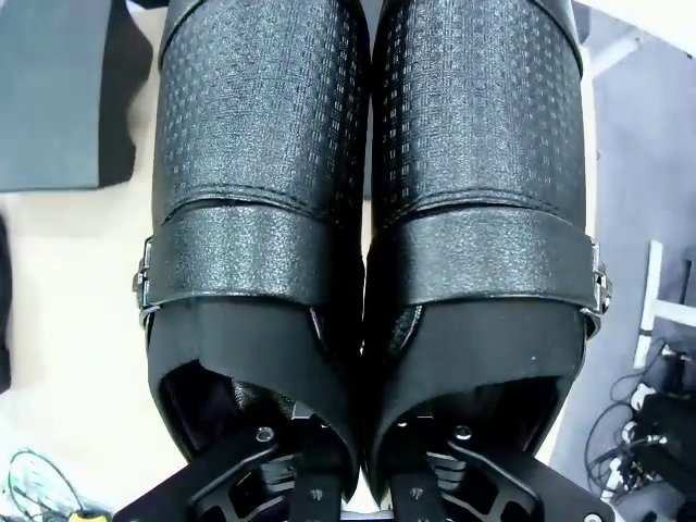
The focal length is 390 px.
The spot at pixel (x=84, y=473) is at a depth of 21.7 in.
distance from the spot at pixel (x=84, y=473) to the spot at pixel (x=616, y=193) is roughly 64.6 in
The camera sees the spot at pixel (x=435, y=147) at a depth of 3.7 in.
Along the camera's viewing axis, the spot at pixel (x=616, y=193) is 43.2 in out.
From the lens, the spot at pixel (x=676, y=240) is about 43.2 in away.
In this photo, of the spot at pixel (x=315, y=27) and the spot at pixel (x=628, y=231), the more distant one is the spot at pixel (x=628, y=231).
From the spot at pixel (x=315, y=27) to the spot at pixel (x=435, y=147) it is 1.9 in.
